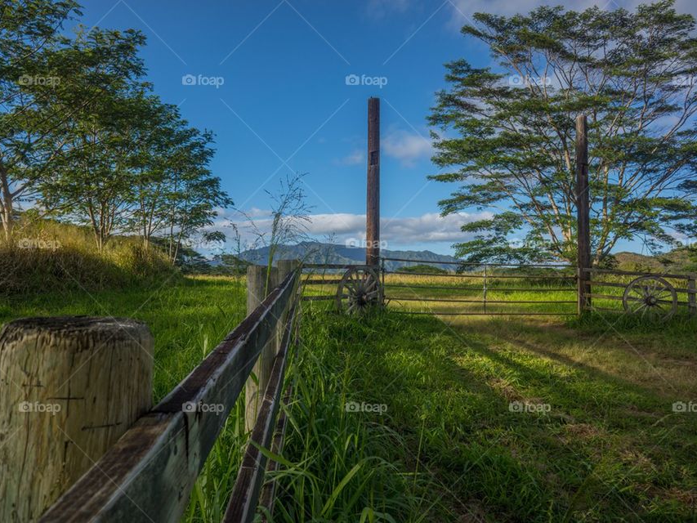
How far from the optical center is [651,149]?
15803 mm

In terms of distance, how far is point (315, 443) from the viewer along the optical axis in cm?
221

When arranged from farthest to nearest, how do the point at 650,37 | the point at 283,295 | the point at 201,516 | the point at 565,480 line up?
the point at 650,37 → the point at 565,480 → the point at 283,295 → the point at 201,516

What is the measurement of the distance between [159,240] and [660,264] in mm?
21537

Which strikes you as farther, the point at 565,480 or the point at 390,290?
the point at 390,290

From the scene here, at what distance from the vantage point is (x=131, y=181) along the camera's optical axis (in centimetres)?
1549

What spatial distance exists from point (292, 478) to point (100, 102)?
16066 mm

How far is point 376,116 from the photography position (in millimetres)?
8725

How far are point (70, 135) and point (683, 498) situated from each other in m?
17.1

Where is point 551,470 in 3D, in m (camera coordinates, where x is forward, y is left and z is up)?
(3.00, -1.46, -1.49)

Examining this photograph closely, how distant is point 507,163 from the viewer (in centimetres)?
1617

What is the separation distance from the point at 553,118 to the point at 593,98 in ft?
4.74

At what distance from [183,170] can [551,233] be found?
52.0ft

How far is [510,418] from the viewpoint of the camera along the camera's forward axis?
384 cm

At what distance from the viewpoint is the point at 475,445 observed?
3096mm

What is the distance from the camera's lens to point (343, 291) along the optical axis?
844cm

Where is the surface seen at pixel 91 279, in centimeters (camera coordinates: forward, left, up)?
(846, 516, -36)

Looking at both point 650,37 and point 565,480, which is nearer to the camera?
point 565,480

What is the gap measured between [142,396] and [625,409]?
16.5 feet

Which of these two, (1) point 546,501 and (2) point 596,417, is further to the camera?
(2) point 596,417

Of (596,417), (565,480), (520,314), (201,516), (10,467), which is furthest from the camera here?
(520,314)

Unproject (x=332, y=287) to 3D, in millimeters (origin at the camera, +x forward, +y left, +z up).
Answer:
(8463, 327, -522)

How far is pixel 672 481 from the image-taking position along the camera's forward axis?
290cm
